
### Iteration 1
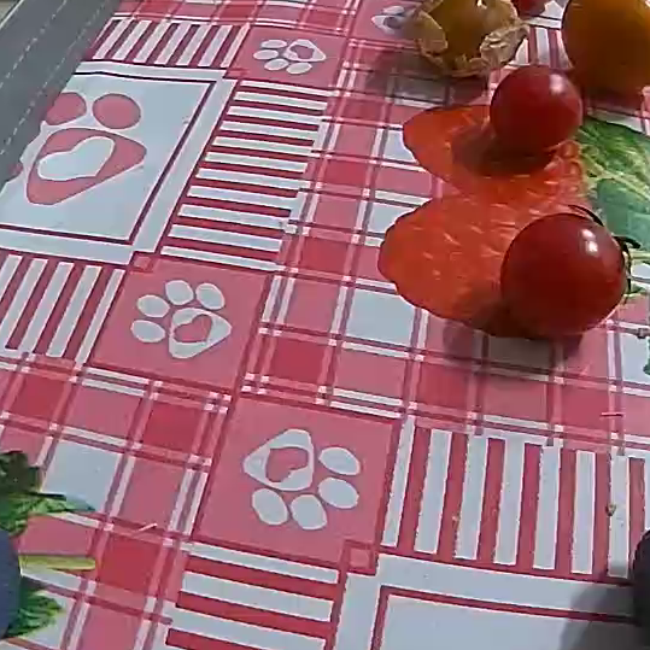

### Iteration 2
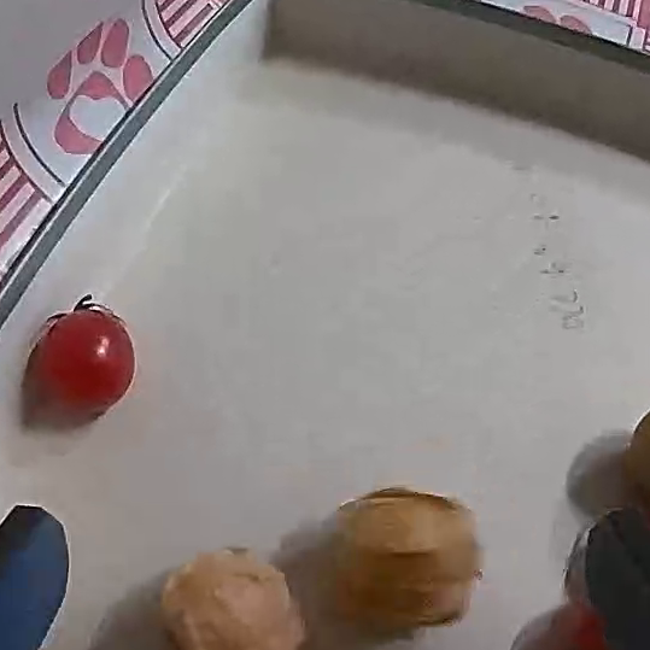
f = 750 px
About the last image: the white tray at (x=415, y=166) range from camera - 222 mm.
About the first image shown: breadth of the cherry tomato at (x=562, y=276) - 25 mm.
